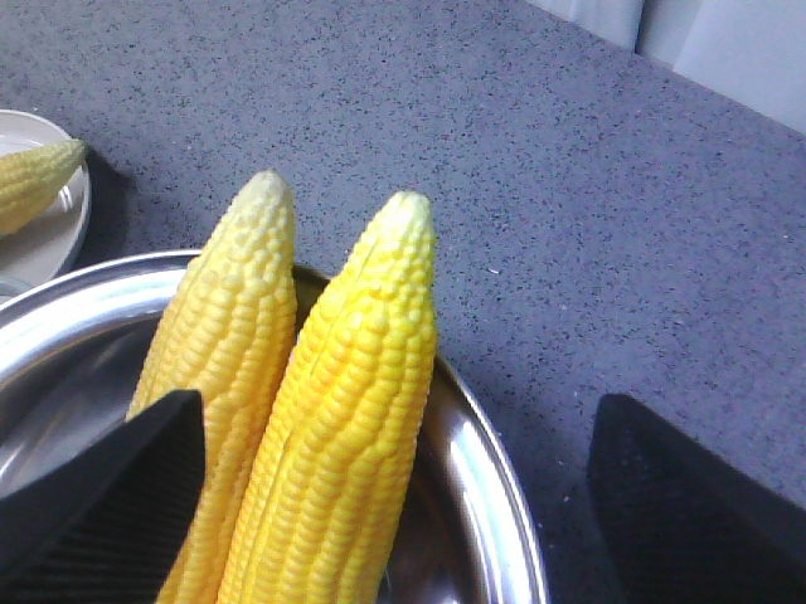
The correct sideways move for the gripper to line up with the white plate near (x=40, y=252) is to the left.
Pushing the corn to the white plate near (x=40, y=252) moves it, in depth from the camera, farther
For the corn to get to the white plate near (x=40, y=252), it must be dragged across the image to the left.
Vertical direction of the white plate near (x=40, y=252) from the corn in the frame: up
